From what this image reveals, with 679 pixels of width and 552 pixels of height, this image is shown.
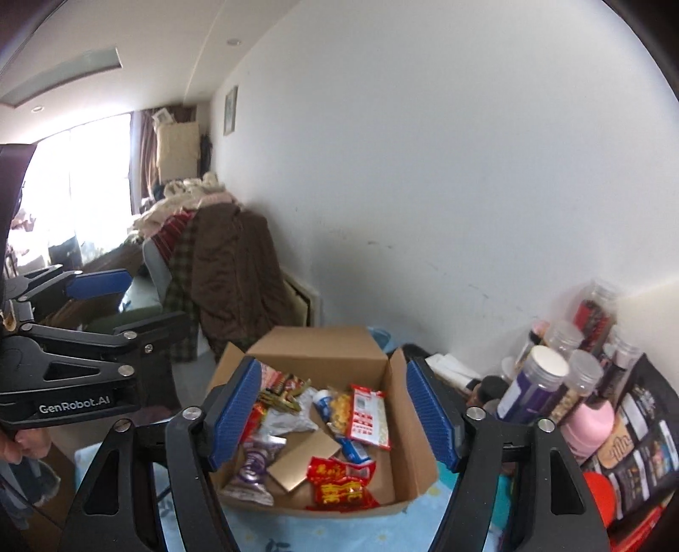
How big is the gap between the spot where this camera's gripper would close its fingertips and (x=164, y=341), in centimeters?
9.3

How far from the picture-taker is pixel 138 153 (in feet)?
7.233

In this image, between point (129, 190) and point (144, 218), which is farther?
point (129, 190)

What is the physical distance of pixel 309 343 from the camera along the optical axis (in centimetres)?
48.0

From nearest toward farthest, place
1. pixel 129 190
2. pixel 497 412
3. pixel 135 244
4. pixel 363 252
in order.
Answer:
pixel 497 412
pixel 363 252
pixel 135 244
pixel 129 190

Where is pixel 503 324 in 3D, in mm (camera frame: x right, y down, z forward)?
(325, 65, 425)

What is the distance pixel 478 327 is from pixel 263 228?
29.28 inches

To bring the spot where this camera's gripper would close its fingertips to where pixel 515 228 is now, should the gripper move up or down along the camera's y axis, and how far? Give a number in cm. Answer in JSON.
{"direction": "up", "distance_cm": 14.5}

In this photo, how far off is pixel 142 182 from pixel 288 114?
8.804 ft

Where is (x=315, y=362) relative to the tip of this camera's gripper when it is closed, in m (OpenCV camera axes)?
(-0.031, 0.079, 0.279)

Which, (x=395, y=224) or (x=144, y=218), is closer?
(x=395, y=224)

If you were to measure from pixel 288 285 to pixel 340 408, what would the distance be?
830 millimetres

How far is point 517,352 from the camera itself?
0.402 meters

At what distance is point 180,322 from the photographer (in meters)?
0.133

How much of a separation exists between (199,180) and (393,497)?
252.7cm

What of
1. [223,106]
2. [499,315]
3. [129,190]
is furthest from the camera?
[129,190]

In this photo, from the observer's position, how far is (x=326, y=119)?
0.720 meters

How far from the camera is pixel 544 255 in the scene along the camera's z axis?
13.14 inches

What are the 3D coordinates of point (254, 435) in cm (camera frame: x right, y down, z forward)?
(-11.7, 21.2, 32.8)

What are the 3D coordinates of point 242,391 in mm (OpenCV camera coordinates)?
(-36, 40, 94)

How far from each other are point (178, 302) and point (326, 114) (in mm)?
762

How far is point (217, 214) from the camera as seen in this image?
779mm

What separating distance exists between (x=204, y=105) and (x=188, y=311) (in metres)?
2.917

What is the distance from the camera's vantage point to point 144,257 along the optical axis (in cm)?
64.6

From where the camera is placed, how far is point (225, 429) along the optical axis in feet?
0.243

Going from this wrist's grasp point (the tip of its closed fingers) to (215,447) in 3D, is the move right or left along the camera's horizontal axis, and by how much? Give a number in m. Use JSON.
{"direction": "left", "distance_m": 0.038}

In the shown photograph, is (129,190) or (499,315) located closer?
(499,315)
